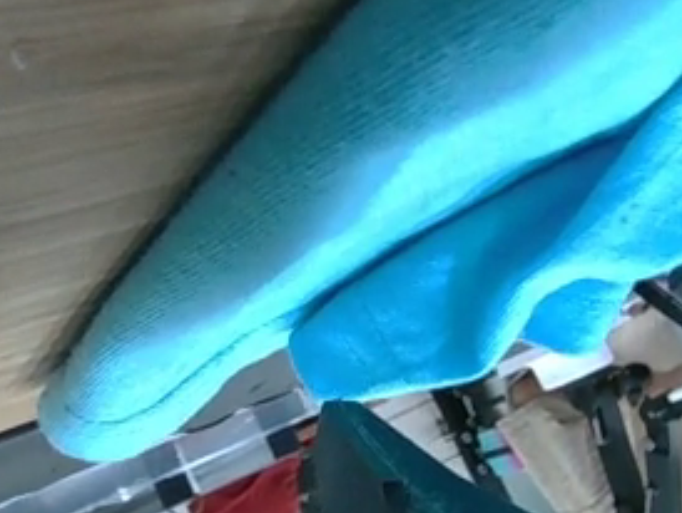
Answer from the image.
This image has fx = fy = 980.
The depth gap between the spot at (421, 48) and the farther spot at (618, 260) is 7.4 cm.
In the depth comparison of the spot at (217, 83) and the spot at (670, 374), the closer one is the spot at (217, 83).
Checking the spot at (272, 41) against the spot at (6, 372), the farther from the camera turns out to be the spot at (6, 372).
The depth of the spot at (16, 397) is 16.1 cm.
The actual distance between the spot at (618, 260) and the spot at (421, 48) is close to 8.3 cm.
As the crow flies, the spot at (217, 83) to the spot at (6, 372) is 8.1 cm.
